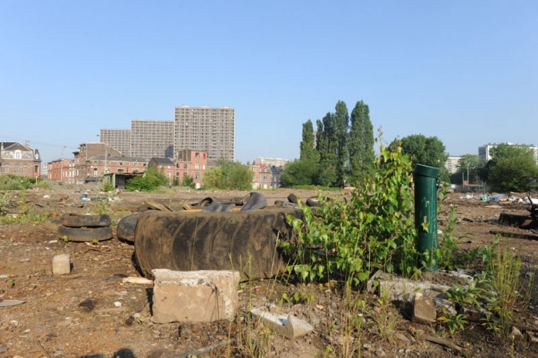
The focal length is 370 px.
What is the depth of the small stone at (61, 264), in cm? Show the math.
Edge pixels: (61, 253), (61, 275)
Real size ≈ 27.1 cm
Apparent size = 275 - 253 = 22 px
Distance = focal length * real size / apparent size = 370 * 27.1 / 22 = 455.8 cm
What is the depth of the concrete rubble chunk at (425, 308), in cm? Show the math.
Edge pixels: (424, 293), (424, 323)
Real size ≈ 23.4 cm
Apparent size = 323 - 293 = 30 px
Distance = focal length * real size / apparent size = 370 * 23.4 / 30 = 288.6 cm
